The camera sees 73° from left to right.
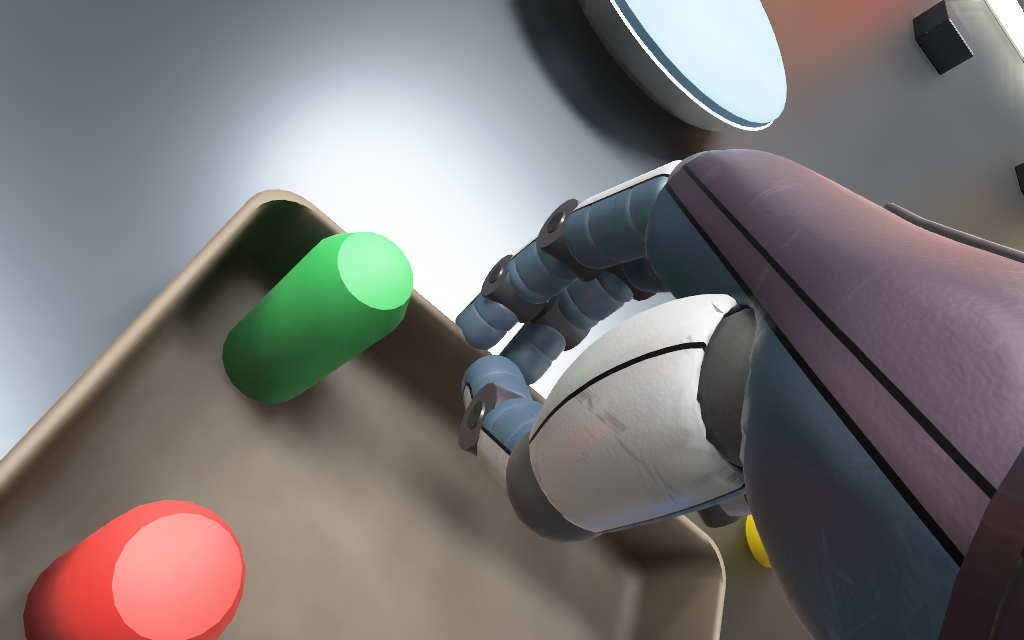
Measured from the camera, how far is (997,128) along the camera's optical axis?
1003mm

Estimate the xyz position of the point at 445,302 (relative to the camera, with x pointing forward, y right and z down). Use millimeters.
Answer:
(214, -20, -5)

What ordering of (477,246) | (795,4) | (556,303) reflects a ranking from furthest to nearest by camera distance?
(795,4), (477,246), (556,303)

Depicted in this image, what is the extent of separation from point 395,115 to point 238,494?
13.2cm

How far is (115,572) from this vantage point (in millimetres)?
87

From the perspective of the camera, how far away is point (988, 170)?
845 millimetres

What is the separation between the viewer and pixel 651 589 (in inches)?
8.33

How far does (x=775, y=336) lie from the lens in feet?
0.228

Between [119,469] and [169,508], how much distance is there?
0.053m

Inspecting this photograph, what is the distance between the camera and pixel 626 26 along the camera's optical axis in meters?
0.294

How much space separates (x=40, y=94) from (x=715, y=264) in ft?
0.515

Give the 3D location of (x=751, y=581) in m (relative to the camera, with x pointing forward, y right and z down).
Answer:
(0.260, 0.089, 0.097)

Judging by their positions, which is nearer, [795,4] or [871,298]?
[871,298]

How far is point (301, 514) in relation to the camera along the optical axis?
159 millimetres

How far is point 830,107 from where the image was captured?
0.534m

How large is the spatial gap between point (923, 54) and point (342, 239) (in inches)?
37.32

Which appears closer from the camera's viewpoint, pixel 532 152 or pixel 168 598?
pixel 168 598

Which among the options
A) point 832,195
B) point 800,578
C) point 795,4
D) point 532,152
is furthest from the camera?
point 795,4

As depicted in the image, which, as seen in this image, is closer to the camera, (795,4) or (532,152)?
(532,152)

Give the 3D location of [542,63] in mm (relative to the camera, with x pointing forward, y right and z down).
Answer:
(298, 13, -109)

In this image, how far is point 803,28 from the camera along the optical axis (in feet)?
1.852

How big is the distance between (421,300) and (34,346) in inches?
3.09

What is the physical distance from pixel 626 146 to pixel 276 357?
0.219 metres
